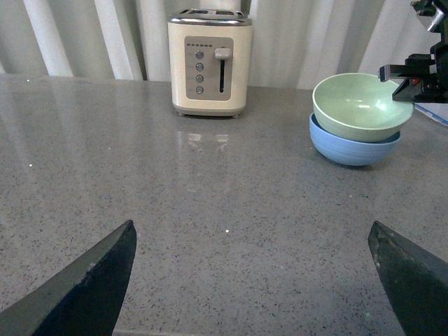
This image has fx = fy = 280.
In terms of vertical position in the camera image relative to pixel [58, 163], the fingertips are further down.
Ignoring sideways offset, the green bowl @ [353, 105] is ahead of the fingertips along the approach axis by 364 millimetres.
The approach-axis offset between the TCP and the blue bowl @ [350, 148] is 263 millimetres.
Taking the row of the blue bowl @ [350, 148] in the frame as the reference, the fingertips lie below it.
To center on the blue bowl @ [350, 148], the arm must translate right.
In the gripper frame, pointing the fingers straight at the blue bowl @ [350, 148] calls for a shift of 162 millimetres to the right and 91 millimetres down.
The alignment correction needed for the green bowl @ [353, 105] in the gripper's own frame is 202 millimetres to the right and 61 millimetres down.
